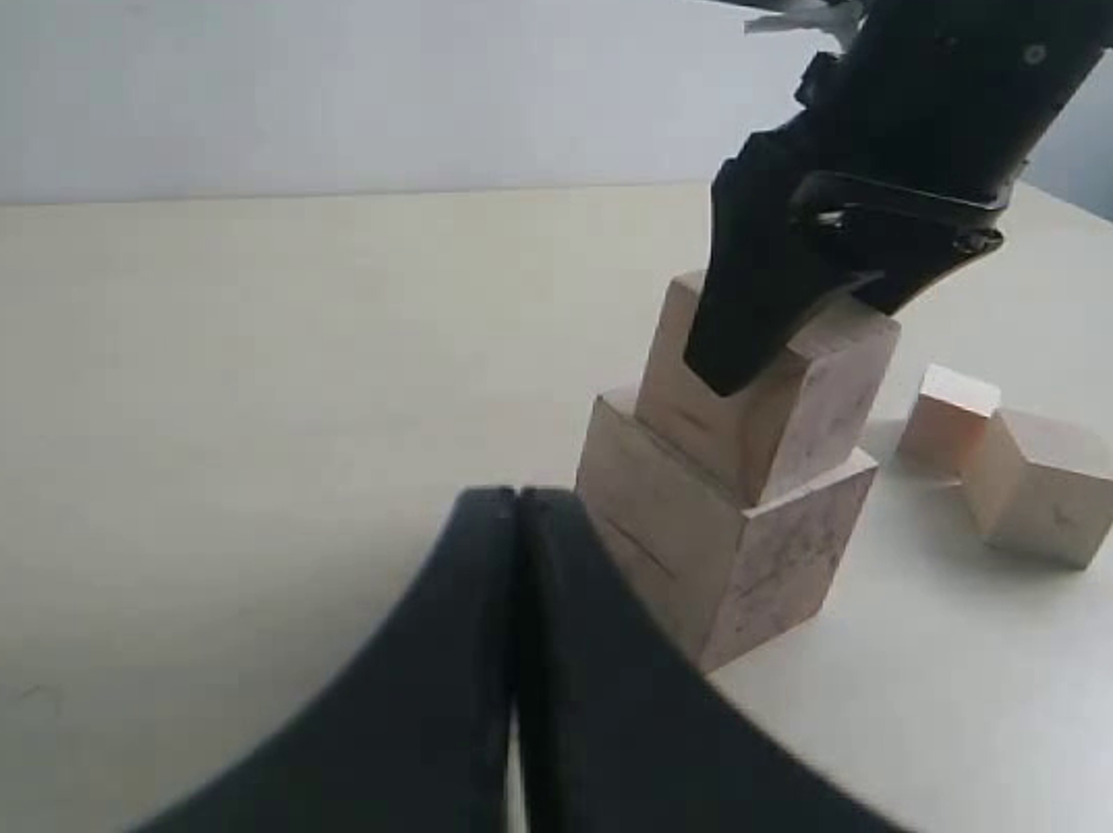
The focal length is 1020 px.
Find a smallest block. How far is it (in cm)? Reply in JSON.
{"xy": [956, 407], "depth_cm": 52.1}
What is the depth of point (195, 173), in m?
0.705
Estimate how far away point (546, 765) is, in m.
0.078
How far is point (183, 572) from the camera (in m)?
0.392
